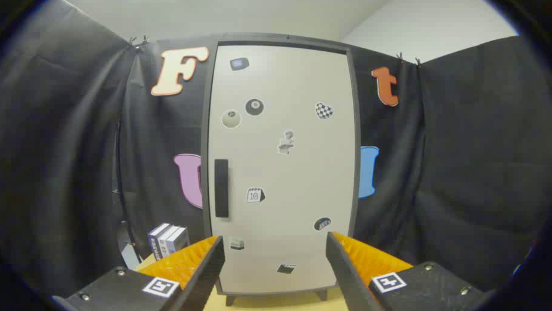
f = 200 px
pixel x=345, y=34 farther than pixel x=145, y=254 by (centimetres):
98.8
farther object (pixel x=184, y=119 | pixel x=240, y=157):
pixel x=184, y=119
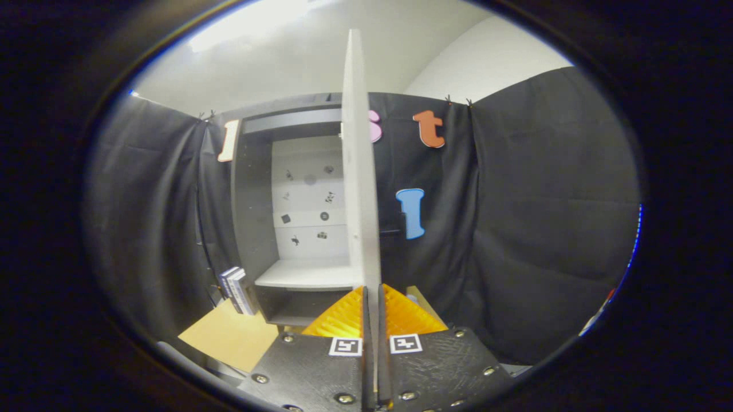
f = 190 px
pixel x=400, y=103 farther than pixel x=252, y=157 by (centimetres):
39.1
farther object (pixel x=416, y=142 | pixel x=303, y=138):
pixel x=416, y=142
